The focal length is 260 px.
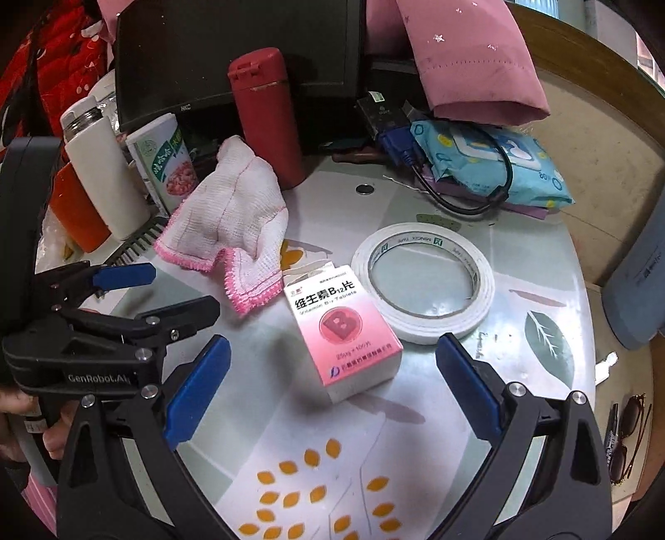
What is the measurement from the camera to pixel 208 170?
0.329m

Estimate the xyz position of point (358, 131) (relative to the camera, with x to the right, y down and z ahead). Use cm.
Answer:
(3.2, -17.0, 29.0)

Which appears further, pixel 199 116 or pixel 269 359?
pixel 199 116

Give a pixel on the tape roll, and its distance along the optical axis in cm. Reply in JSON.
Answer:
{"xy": [424, 283], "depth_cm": 17.3}

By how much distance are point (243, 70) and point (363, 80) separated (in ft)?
0.400

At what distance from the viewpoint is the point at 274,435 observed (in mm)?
114

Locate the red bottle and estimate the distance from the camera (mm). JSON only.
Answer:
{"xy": [266, 116], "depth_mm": 210}

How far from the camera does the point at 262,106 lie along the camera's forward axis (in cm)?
20.1

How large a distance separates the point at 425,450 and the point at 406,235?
0.501 ft

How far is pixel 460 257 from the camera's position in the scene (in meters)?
0.181

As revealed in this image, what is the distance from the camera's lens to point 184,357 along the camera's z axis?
150 mm

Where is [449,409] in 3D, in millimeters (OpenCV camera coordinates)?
(63, 77, 113)

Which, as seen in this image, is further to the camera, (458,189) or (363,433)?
(458,189)

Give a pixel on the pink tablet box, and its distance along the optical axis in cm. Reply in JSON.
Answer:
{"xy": [345, 332], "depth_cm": 11.2}

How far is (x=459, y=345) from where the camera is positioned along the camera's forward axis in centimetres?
9.7

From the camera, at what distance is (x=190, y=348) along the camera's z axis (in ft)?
0.511

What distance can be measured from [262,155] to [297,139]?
0.041 m

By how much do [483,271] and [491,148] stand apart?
0.124 metres

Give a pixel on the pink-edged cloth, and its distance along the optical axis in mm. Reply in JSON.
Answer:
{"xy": [233, 233], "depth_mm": 203}

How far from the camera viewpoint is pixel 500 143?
193 millimetres

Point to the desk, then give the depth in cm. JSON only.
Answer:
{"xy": [437, 399], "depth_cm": 11.8}
